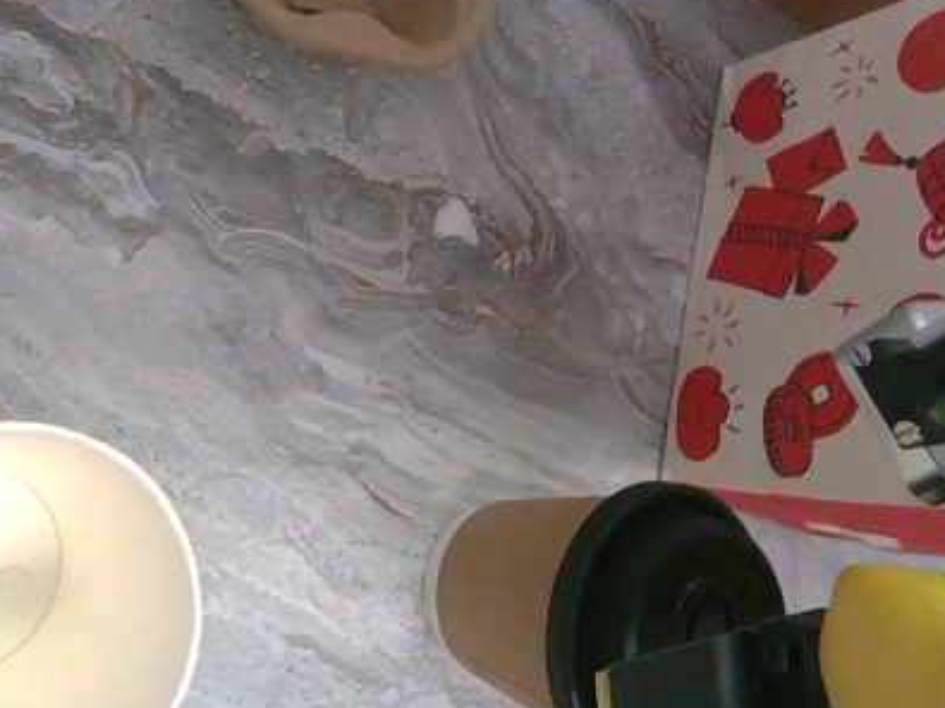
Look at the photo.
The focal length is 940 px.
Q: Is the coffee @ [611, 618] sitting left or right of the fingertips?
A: right
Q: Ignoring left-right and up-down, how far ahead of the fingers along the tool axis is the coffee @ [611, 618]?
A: about 5.0 inches
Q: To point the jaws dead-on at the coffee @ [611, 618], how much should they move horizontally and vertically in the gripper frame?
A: right by 2.9 inches; down by 5.0 inches
